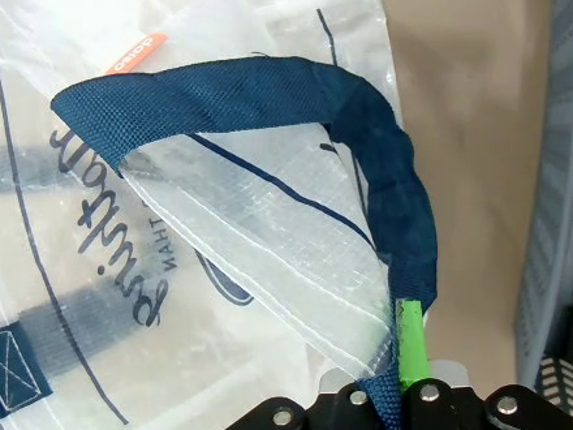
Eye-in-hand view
How far is the spot at column 486, row 69 from where the picture was taken, in cm? Answer in a sentence. Answer: The spot at column 486, row 69 has a depth from the camera of 28.3 centimeters.
what is distance of the spot at column 516, row 16 to the camera
In cm, please. Answer in a sentence. Answer: From the viewpoint of this photo, the spot at column 516, row 16 is 26.8 centimeters away.
What's the camera's distance to the spot at column 423, row 25, in cm? Answer in a sentence. Answer: Seen from the camera, the spot at column 423, row 25 lies at a depth of 29.0 centimeters.
Which lies at a shorter distance from the camera: the spot at column 529, row 424 or the spot at column 543, row 14? Answer in a sentence. Answer: Of the spot at column 529, row 424 and the spot at column 543, row 14, the shallower in depth is the spot at column 529, row 424.
Are the camera and the spot at column 414, row 90 more than 60 centimeters apart? Answer: No.
I want to know how far the spot at column 434, row 51 is from the camera. In cm, please. Answer in a sentence. Answer: The spot at column 434, row 51 sits 29.2 centimeters from the camera.
In the actual world, the spot at column 434, row 51 is how far from the spot at column 423, row 25, in cm? Answer in a sentence. Answer: Measured point to point, the spot at column 434, row 51 and the spot at column 423, row 25 are 1.9 centimeters apart.
